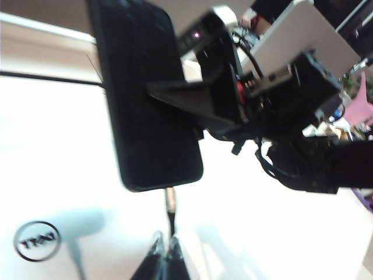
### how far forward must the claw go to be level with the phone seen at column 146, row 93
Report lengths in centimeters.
About 13.3cm.

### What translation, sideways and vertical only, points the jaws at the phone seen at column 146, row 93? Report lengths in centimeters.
Shift 2.8cm left and 1.1cm up.

